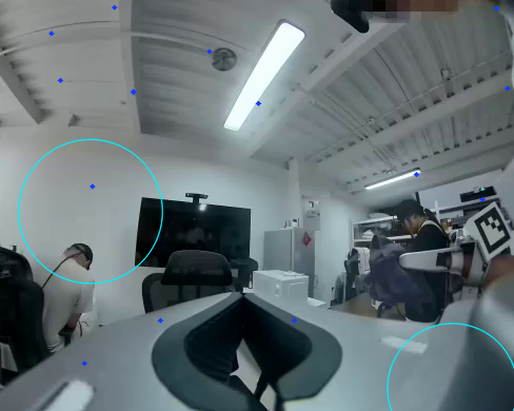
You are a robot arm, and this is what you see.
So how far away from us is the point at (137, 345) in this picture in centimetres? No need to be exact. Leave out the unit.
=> 4
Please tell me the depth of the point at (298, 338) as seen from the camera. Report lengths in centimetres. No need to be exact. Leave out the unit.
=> 6
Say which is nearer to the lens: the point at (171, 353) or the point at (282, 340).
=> point at (171, 353)
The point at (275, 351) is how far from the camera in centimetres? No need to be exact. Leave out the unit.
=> 7
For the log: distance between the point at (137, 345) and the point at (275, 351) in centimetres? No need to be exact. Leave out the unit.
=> 7
